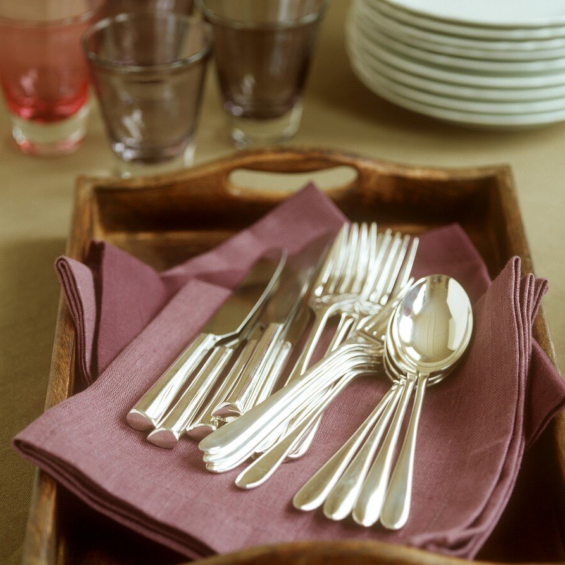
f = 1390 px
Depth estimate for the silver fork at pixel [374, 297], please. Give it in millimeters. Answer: about 818 millimeters
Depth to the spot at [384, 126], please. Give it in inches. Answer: about 42.3 inches
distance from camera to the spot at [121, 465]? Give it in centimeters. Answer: about 67.2 centimeters
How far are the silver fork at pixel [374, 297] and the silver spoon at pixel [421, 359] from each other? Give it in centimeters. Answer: about 8.6 centimeters
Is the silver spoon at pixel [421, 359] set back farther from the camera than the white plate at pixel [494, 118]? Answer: no
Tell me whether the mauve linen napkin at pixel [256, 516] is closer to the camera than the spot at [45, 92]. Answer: yes
